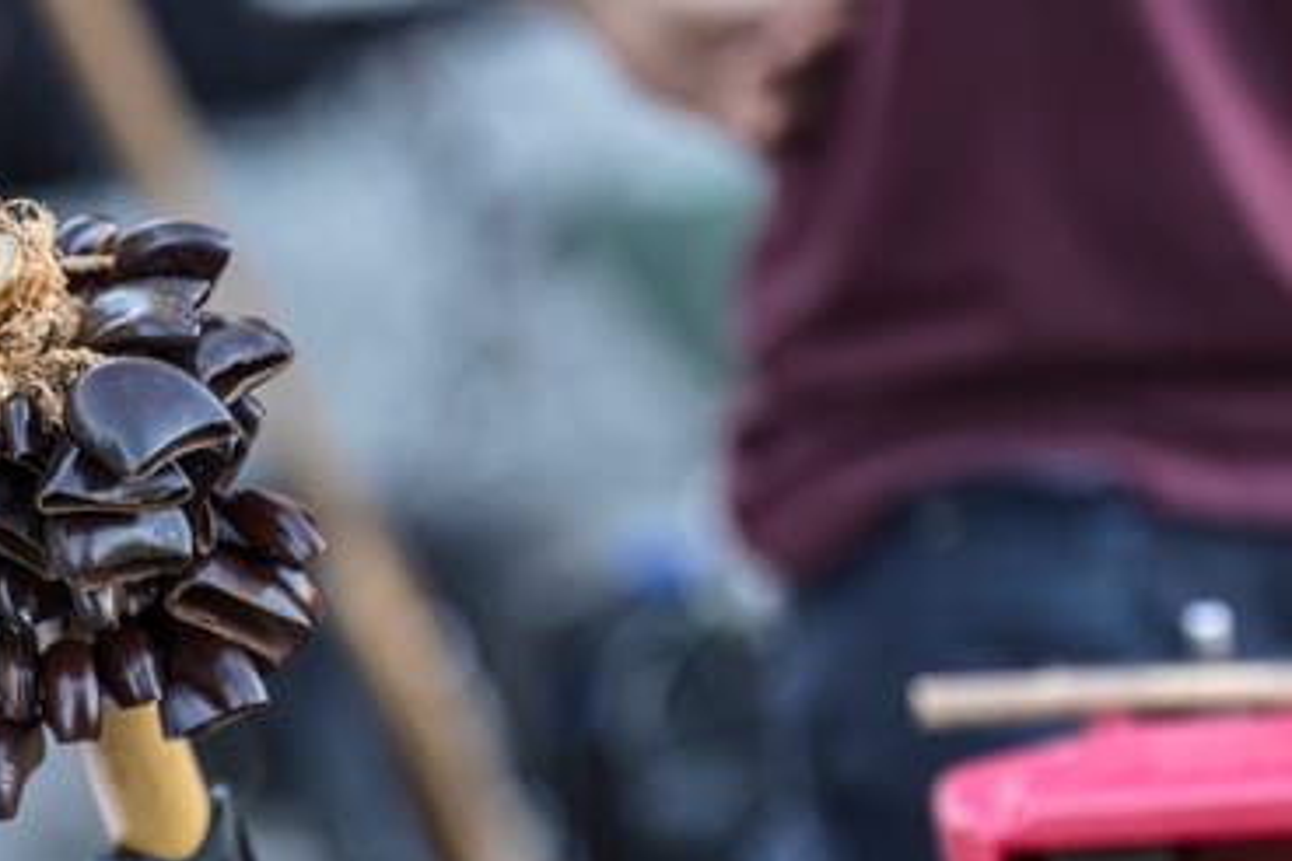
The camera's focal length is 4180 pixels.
Query: What's the spatial distance between the glossy black pod at (145, 414) and the wooden handle at (134, 736)? Reply in plain English.
Result: I get 100mm.
Query: What depth would a depth sensor at the camera report for the wooden handle at (134, 736)? Reply in plain English.
Result: Depth: 912mm.
Query: distance from camera to the glossy black pod at (145, 414)? Reply in plain English.
Result: About 838mm.
